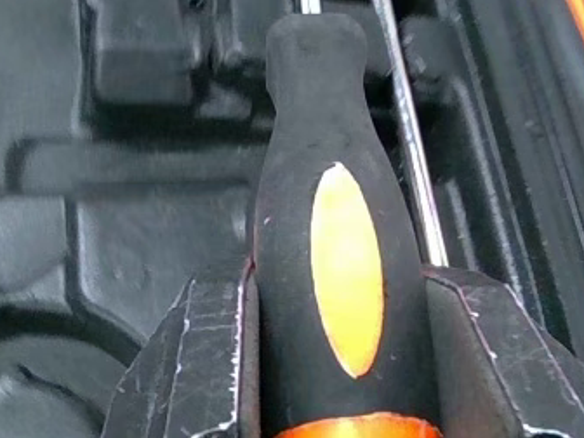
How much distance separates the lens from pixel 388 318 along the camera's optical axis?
3.19 inches

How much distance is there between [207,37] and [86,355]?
71 mm

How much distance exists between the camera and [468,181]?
0.15 meters

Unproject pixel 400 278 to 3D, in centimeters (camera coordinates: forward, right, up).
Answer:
(8.6, 1.4, -0.7)

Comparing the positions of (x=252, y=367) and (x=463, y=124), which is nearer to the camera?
(x=252, y=367)

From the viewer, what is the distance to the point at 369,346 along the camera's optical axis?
0.257 feet

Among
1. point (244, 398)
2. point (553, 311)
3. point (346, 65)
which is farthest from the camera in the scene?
point (553, 311)

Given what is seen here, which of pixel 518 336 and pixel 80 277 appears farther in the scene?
pixel 80 277

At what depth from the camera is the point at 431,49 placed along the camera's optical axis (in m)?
0.16

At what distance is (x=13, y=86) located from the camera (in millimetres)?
148

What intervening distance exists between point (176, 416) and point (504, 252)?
100 mm

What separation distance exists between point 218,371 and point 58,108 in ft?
0.33

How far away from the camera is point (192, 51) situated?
143 millimetres

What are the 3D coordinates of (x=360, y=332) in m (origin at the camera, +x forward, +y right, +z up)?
(0.079, 0.008, -0.013)

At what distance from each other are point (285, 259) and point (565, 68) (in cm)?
10.8

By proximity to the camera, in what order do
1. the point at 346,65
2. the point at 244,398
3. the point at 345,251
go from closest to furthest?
the point at 244,398, the point at 345,251, the point at 346,65

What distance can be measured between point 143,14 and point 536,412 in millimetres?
113

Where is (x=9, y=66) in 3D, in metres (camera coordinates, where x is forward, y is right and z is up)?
(0.150, -0.061, 0.033)

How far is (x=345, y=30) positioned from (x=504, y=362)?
6.8cm

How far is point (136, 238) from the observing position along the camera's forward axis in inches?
4.86

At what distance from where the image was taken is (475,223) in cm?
14.9

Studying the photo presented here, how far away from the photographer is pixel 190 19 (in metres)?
0.15
